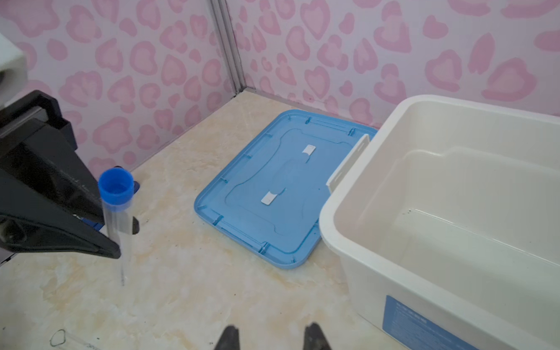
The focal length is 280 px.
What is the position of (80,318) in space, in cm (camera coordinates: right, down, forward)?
(-30.8, 20.7, 41.6)

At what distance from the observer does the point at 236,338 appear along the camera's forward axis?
0.086 meters

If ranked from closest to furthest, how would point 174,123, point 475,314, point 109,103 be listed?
point 475,314, point 109,103, point 174,123

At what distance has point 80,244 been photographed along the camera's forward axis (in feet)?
0.554

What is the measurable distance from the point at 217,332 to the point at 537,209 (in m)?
0.416

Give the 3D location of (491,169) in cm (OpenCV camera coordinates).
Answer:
(25.2, -0.6, 34.6)

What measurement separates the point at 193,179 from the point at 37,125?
0.425 m

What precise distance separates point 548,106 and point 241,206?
481 mm

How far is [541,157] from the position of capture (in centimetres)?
31.0

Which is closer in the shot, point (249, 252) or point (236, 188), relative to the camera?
point (249, 252)

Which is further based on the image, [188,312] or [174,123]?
[174,123]

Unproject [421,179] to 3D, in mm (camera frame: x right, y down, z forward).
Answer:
(198, 7, 406)

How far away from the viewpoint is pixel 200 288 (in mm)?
419

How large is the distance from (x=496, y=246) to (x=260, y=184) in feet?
1.204

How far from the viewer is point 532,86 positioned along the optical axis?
0.415 meters

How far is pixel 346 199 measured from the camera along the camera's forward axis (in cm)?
27.4

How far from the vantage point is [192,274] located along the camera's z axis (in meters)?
0.436

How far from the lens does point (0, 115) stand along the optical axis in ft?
0.544

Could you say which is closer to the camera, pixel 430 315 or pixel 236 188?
pixel 430 315

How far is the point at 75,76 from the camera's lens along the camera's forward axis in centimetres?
57.6

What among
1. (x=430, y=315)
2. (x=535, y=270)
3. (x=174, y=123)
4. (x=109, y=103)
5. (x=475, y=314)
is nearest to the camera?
(x=475, y=314)

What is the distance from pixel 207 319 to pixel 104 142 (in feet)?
1.643

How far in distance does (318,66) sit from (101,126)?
1.712 ft
